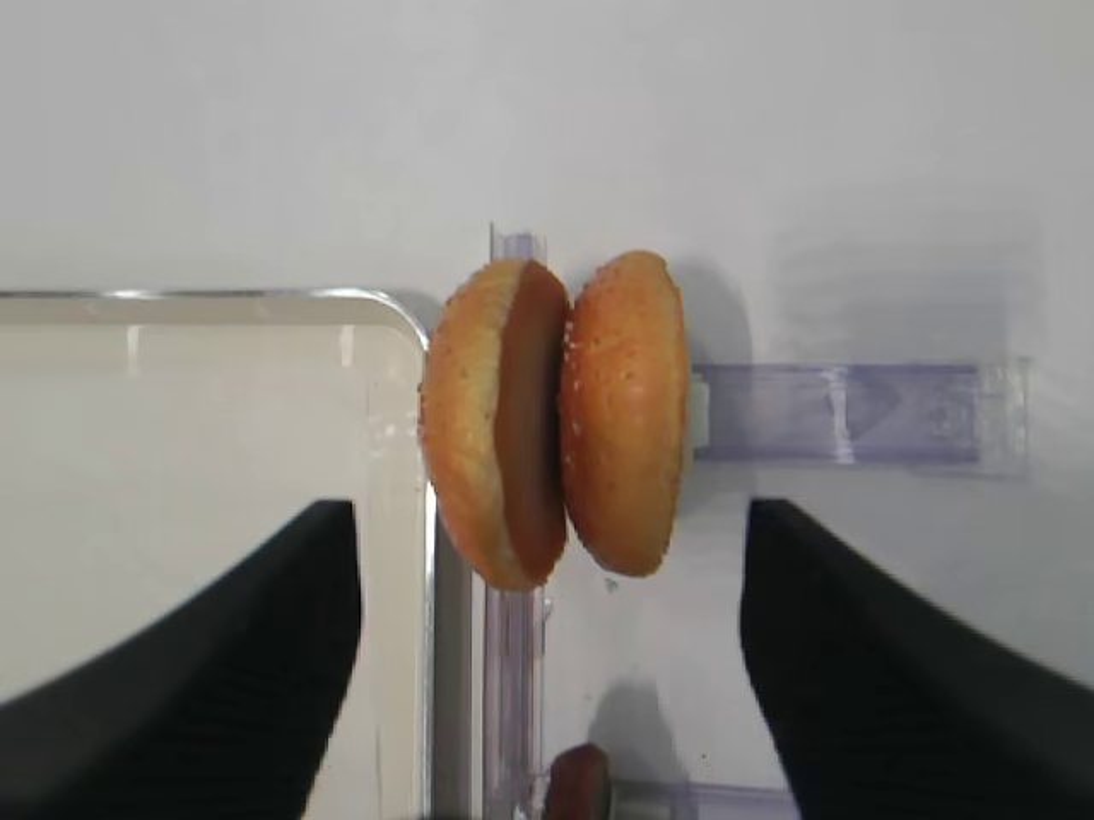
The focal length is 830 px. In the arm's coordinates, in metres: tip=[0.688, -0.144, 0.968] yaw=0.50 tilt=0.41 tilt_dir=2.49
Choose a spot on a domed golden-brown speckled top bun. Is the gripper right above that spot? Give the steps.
Domed golden-brown speckled top bun: pixel (488, 417)
Going straight down, the gripper lands at: (608, 480)
Error right in the picture ≈ -0.026 m
Error up in the picture ≈ 0.017 m
Picture right, in the arm's axes = (cos(yaw), sin(yaw)) = (cos(0.50), sin(0.50)) = (0.878, 0.479)
Picture up, in the arm's axes = (-sin(yaw), cos(yaw)) = (-0.479, 0.878)
Move = error right × picture right + error up × picture up = -0.026 × (0.878, 0.479) + 0.017 × (-0.479, 0.878) = (-0.031, 0.002) m
New position = tip + move = (0.688, -0.144) + (-0.031, 0.002) = (0.657, -0.142) m
Length of the move = √((-0.031)² + 0.002²) = 0.031 m
Lined up (within 0.02 m)? 0.031 ≥ 0.02, so no
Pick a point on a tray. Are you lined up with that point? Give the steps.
Tray: pixel (176, 422)
Going straight down, the gripper lands at: (608, 480)
Error right in the picture ≈ -0.177 m
Error up in the picture ≈ 0.007 m
Picture right, in the arm's axes = (cos(yaw), sin(yaw)) = (cos(0.50), sin(0.50)) = (0.878, 0.479)
Picture up, in the arm's axes = (-sin(yaw), cos(yaw)) = (-0.479, 0.878)
Move = error right × picture right + error up × picture up = -0.177 × (0.878, 0.479) + 0.007 × (-0.479, 0.878) = (-0.159, -0.079) m
New position = tip + move = (0.688, -0.144) + (-0.159, -0.079) = (0.529, -0.223) m
Length of the move = √((-0.159)² + (-0.079)²) = 0.178 m
Lined up (within 0.02 m)? 0.178 ≥ 0.02, so no
